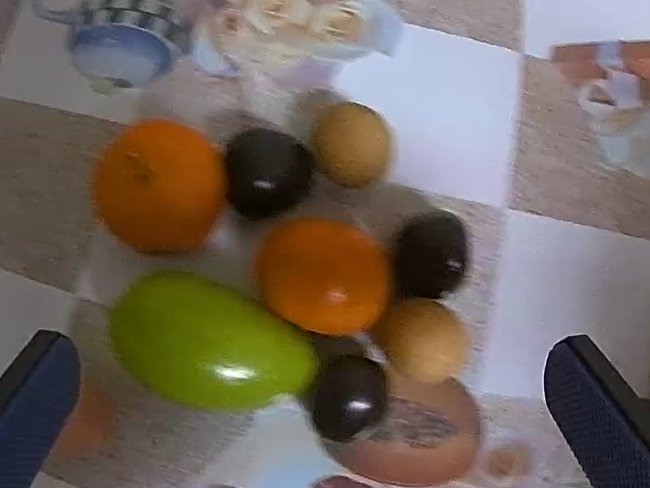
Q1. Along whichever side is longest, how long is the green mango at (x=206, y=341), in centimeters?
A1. Approximately 5.4 centimeters

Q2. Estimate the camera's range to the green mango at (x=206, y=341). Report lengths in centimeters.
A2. Approximately 13.6 centimeters

